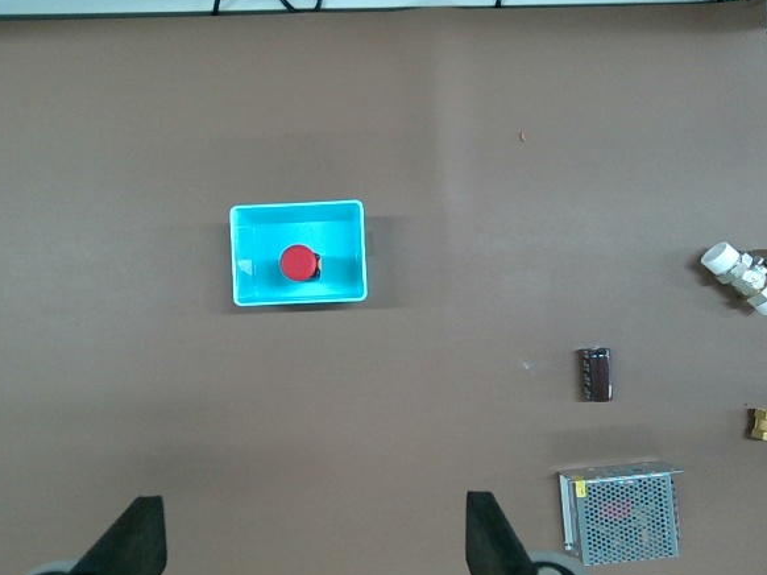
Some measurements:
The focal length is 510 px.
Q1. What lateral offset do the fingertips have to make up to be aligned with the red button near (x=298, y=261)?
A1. Left: 0.045m.

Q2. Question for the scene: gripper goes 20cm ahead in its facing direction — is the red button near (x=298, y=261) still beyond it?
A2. Yes.

